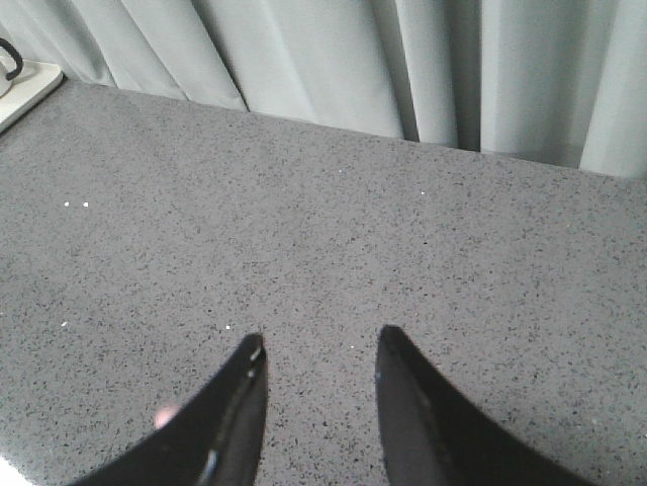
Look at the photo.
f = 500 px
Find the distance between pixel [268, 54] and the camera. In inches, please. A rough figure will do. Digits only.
20
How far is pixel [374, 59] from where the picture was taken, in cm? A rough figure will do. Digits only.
44
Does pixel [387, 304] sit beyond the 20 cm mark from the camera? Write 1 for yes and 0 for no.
1
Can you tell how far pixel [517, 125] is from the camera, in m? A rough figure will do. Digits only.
0.44
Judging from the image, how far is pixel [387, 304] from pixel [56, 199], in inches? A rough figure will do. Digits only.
16
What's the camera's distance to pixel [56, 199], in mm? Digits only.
566
